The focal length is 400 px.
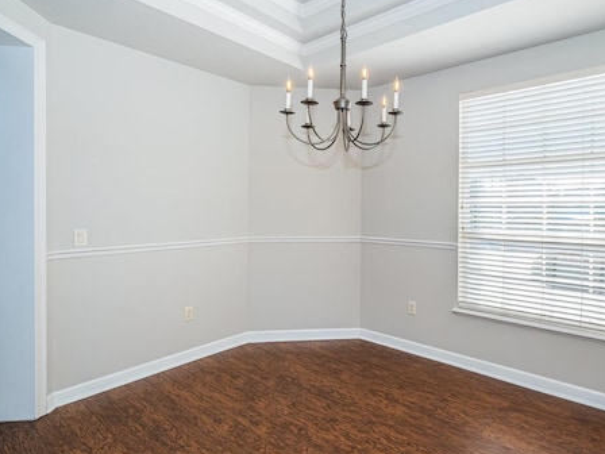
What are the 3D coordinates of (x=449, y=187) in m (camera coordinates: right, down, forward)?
(1.27, -0.34, 3.31)

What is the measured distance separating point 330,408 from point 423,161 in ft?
7.08

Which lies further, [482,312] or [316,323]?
[316,323]

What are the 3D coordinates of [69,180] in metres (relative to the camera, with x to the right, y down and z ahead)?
(-1.56, -0.32, 2.94)

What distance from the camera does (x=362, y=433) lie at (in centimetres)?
240

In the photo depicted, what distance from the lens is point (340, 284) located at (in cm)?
407

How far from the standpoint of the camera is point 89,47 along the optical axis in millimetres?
2977

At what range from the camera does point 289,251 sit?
4047 mm

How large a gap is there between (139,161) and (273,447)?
227cm

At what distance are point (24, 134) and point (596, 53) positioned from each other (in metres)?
3.69

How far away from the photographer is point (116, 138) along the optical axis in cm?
315

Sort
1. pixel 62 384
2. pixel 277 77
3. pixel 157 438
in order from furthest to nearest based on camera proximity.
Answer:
1. pixel 277 77
2. pixel 62 384
3. pixel 157 438

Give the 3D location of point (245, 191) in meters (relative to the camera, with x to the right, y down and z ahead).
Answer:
(-0.53, -0.35, 3.99)

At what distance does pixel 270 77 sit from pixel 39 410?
2985 mm

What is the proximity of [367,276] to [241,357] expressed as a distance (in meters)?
1.40

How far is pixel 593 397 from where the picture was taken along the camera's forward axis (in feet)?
8.26

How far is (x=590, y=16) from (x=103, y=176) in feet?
11.3

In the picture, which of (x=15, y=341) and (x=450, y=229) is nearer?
(x=15, y=341)

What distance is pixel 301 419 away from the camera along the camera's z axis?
2.60 meters

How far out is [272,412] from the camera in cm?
270

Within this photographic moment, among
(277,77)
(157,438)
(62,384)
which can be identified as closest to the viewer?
(157,438)

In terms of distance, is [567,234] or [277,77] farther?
[277,77]

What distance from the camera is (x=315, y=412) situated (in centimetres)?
267
